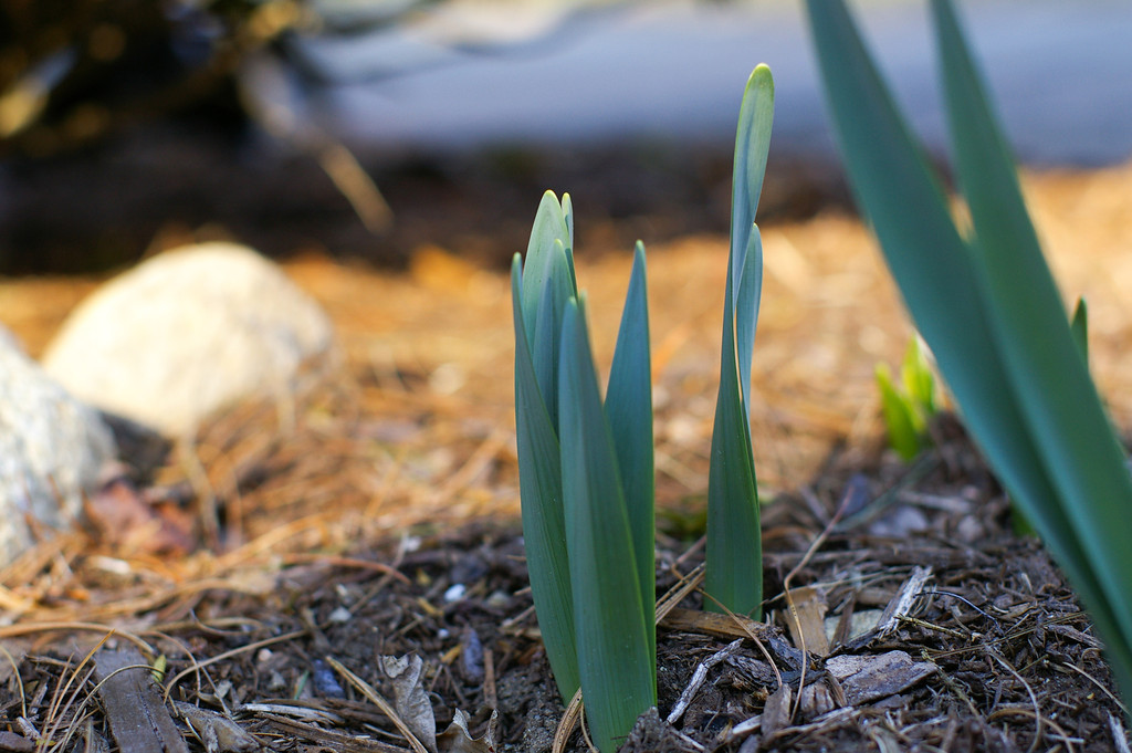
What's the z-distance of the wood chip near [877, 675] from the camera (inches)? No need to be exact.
10 inches.
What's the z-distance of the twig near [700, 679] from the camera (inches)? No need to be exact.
10 inches.
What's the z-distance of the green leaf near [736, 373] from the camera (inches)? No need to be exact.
9 inches.
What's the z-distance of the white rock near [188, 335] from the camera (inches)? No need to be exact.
19 inches.
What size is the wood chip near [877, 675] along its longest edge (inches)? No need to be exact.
1 inch end to end.
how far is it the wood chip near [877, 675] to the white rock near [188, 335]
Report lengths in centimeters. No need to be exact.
My estimate is 35 centimeters.
